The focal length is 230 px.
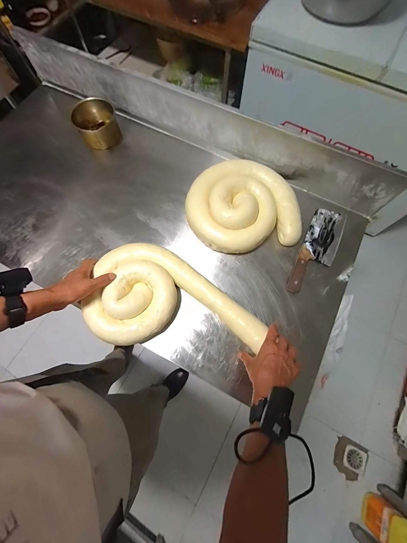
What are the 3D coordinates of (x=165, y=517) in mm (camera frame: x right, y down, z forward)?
(-181, 1155, 1067)

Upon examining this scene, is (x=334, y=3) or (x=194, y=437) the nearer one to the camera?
(x=334, y=3)

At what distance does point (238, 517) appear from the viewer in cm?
28.5

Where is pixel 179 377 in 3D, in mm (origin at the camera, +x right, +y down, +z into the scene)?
(-130, 572, 1232)

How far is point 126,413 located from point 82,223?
53.1 centimetres

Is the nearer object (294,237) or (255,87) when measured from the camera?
(294,237)

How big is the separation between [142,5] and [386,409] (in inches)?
94.59

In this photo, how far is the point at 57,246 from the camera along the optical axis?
62.3 centimetres

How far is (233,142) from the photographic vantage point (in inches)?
25.96

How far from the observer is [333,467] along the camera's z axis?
119.0cm

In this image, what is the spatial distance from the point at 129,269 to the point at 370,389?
5.240 feet

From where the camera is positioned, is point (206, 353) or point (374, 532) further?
point (374, 532)

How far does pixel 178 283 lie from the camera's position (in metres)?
0.552

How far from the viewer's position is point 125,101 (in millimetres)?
733

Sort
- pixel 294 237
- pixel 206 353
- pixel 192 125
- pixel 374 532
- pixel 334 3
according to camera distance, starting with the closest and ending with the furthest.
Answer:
pixel 206 353
pixel 294 237
pixel 192 125
pixel 334 3
pixel 374 532

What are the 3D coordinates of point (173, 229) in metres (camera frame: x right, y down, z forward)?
(-0.087, -0.119, 0.649)

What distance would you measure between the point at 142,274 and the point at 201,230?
7.67 inches

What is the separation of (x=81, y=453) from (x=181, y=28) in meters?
1.549

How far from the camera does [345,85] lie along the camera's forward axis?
91.7 centimetres

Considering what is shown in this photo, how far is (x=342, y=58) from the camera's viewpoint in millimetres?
867

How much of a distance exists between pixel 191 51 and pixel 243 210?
56.12 inches

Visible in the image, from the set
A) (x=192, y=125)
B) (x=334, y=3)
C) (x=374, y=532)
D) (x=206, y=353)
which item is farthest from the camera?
(x=374, y=532)

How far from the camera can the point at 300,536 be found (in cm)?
107.6
